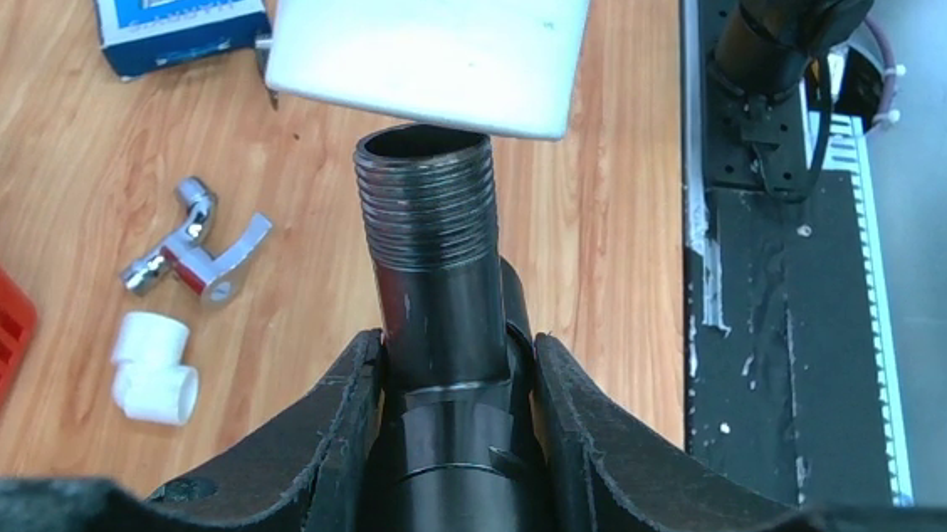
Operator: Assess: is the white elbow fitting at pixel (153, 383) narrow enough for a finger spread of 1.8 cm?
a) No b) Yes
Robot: a
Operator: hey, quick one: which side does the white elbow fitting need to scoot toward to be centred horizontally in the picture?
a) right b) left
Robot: a
